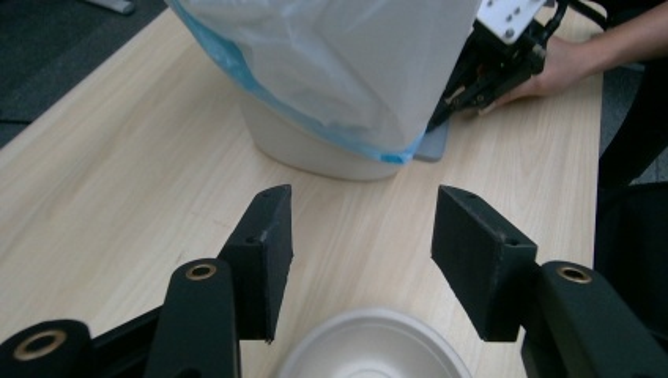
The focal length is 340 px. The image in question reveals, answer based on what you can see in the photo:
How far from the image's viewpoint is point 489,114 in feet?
1.292

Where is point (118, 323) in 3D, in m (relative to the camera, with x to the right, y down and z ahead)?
(-0.177, 0.112, 0.280)

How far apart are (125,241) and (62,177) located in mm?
117

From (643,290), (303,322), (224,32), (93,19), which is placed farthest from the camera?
(93,19)

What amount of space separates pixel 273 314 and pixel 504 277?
0.168ft

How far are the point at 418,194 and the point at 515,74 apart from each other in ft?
0.456

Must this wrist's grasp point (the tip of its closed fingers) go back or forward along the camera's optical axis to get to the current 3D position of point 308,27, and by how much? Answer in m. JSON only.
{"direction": "forward", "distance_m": 0.058}

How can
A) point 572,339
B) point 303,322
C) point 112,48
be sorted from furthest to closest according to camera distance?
1. point 112,48
2. point 303,322
3. point 572,339

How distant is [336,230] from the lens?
32.1 cm

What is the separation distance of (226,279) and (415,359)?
0.224m

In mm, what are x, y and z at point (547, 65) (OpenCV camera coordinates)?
(215, -123, 338)

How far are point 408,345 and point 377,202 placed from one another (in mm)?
136

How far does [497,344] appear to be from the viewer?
269 millimetres

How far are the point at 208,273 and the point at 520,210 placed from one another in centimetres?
33.5

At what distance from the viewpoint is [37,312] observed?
286 millimetres

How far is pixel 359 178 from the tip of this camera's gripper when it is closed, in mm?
231

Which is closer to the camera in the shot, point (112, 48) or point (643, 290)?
point (643, 290)

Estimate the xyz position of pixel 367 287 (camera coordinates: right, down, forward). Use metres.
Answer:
(0.031, 0.085, 0.294)

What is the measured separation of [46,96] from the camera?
1359 mm

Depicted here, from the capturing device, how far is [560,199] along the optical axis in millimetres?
335

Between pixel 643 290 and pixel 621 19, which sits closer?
pixel 643 290

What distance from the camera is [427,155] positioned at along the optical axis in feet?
1.162

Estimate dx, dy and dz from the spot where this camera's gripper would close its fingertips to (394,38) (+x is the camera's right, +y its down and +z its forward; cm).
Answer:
(2.3, -8.8, 7.1)

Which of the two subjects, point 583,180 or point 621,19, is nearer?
point 583,180

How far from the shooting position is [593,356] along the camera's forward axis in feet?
0.157

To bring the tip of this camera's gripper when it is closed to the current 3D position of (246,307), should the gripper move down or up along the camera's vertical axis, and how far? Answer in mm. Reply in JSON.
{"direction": "down", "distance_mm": 20}

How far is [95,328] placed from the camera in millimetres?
278
